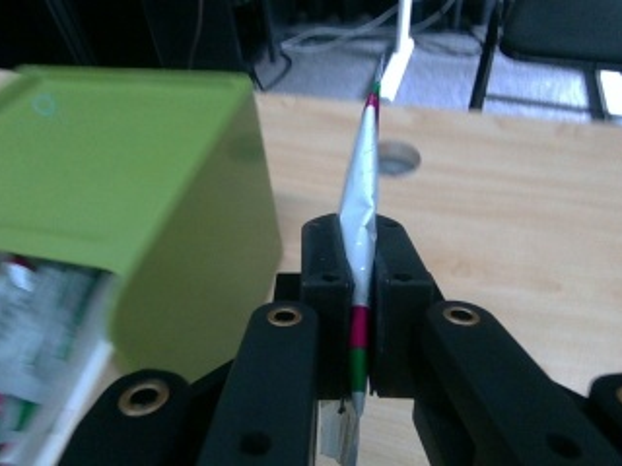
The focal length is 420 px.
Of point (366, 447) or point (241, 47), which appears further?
point (241, 47)

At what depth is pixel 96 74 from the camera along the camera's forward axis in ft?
0.74

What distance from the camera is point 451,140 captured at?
36.3cm

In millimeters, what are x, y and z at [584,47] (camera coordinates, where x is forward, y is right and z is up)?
(832, 538, 366)

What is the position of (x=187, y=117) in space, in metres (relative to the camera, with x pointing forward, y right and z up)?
(0.188, -0.055, 0.052)

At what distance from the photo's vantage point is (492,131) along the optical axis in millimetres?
367

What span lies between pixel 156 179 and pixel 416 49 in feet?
6.13

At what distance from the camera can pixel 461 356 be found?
0.06m

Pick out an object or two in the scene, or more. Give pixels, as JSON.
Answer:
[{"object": "thin flat packet", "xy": [360, 193]}]

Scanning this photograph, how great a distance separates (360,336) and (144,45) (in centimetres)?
162.9

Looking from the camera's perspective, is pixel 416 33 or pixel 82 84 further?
pixel 416 33

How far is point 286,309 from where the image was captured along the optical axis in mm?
74

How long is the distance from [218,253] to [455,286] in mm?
154

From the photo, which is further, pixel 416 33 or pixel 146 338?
pixel 416 33

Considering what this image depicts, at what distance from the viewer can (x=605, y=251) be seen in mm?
274

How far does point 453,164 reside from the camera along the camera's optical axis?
0.34 metres

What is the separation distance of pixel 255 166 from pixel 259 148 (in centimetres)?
1.0

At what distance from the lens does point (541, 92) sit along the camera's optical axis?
148.2 cm
